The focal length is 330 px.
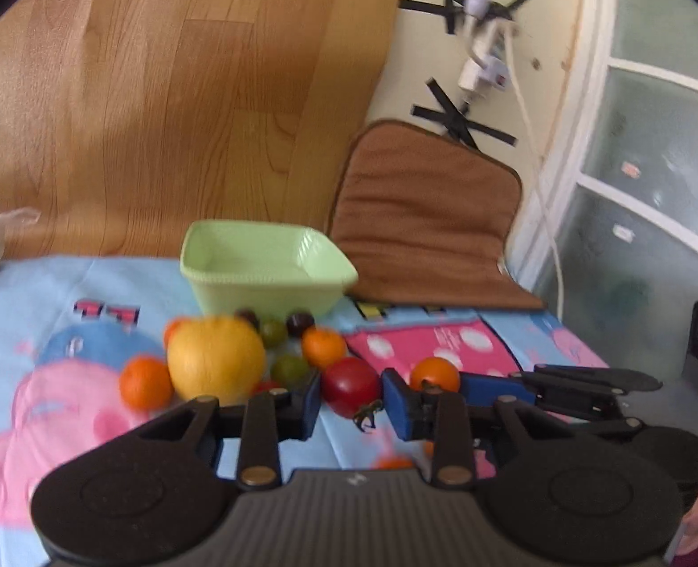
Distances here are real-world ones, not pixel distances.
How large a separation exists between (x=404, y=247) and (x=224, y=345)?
1.293 ft

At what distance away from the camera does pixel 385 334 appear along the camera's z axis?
336mm

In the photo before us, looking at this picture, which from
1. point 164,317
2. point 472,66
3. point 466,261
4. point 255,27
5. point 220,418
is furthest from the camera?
point 466,261

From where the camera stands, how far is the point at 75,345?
207 millimetres

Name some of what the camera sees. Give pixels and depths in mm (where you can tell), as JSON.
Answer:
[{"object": "red tomato", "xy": [350, 385], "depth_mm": 140}, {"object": "green basket", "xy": [263, 278]}]

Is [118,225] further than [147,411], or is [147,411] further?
[118,225]

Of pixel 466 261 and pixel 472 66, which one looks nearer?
pixel 472 66

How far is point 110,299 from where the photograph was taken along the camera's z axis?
0.904 ft

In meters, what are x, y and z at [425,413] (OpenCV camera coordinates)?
(0.026, 0.044, 0.105)

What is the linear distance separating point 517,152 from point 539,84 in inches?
6.28

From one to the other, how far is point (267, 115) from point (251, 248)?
0.576 feet

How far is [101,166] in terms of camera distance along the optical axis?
0.33 metres

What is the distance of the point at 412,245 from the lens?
0.54m

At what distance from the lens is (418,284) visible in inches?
17.56

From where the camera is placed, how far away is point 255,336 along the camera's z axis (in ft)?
0.69

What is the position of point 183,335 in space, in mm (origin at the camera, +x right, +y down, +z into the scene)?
(-103, 31, 187)

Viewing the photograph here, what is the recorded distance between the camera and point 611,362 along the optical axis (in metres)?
0.45

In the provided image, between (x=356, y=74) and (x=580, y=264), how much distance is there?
51.6 centimetres
